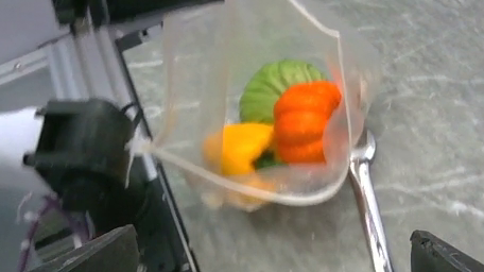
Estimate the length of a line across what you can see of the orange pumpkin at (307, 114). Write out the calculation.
Actual size ≈ 7.2 cm
Edges: (307, 83), (307, 163)
Apparent size = 163 − 83 = 80 px
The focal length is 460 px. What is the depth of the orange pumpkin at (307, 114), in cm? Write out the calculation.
Distance from the camera = focal length × actual size ÷ apparent size = 460 × 7.2 ÷ 80 = 41.4 cm
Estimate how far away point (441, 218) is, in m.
0.47
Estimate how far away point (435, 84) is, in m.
0.54
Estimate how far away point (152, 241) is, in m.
0.48
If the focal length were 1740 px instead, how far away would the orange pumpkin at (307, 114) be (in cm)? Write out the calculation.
Distance from the camera = focal length × actual size ÷ apparent size = 1740 × 7.2 ÷ 80 = 156.6 cm
